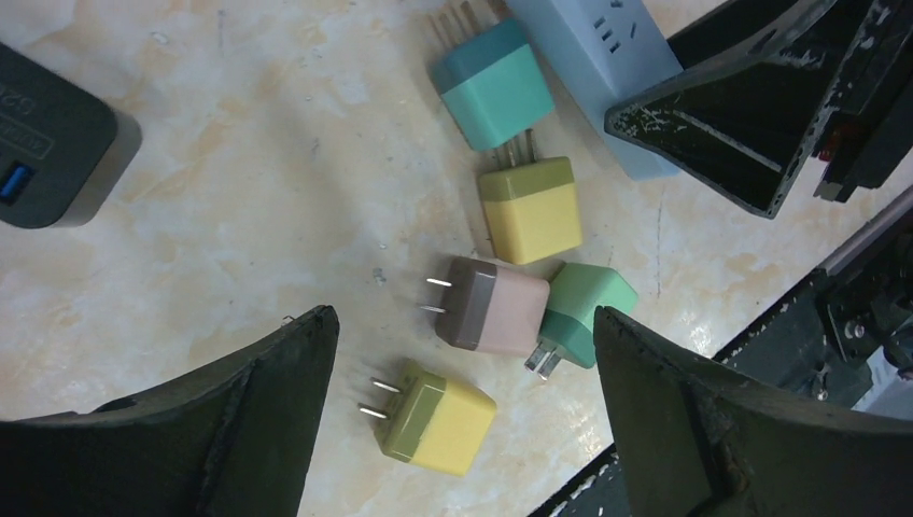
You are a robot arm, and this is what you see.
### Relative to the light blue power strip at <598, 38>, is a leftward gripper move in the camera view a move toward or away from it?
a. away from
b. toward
a

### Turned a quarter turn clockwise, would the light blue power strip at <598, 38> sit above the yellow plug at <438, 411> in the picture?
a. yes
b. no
b

